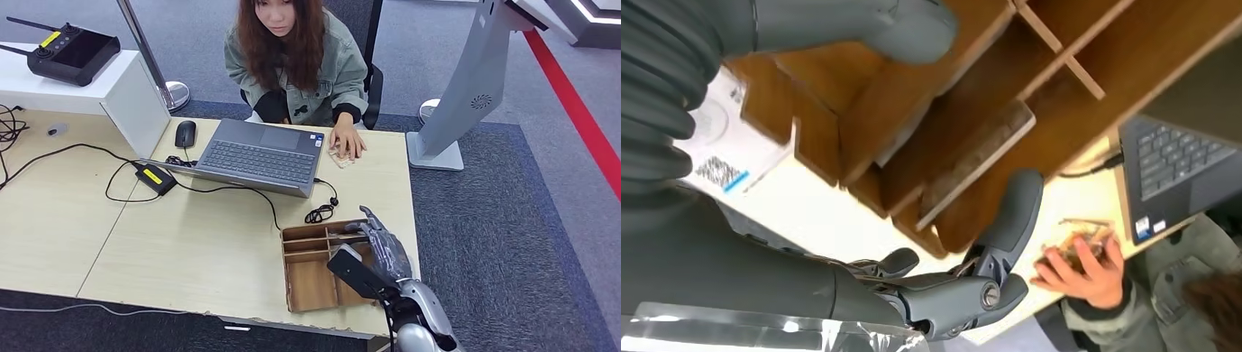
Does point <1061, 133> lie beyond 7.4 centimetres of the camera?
yes
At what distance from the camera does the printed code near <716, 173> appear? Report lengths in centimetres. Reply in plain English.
26.3 centimetres or so.
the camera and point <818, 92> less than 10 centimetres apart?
no
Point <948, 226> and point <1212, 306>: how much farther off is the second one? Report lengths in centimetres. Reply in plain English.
38.2 centimetres behind.
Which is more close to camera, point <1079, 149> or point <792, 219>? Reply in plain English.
Point <1079, 149>.
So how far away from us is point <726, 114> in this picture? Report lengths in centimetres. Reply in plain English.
It's 24.4 centimetres away.
